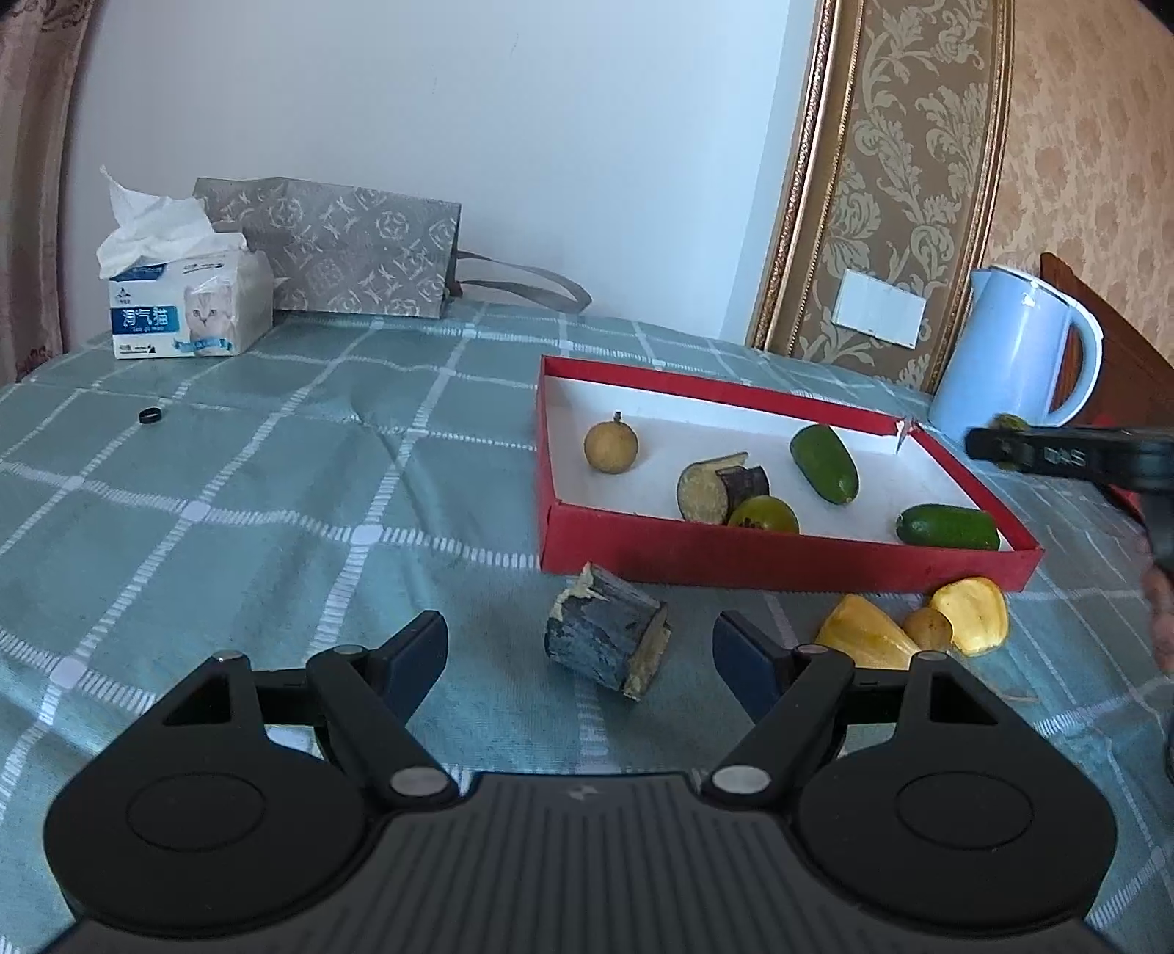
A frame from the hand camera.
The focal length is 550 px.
(1) Quick check: the smaller round fruit seen at (609, 445) wider than 6 cm? Return JSON.
Solution: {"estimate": false}
(2) what's the real distance the smaller round fruit seen at (609, 445) to the brown fruit seen at (927, 627)
Give it in centimeters. Return JSON.
Solution: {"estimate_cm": 18.2}
